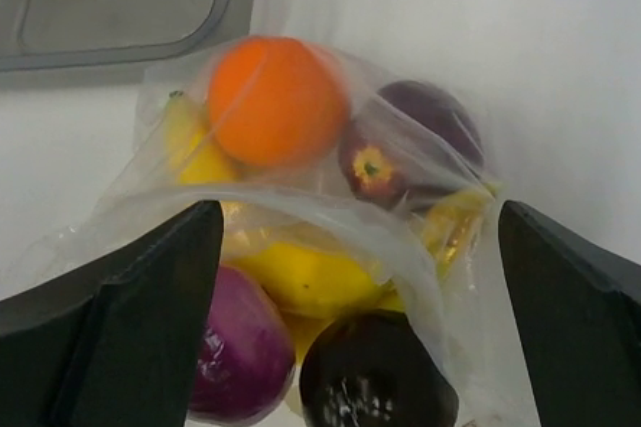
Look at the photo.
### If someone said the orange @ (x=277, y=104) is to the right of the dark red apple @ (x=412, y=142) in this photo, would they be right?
no

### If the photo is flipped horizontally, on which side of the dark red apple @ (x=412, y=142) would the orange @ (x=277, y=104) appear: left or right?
right

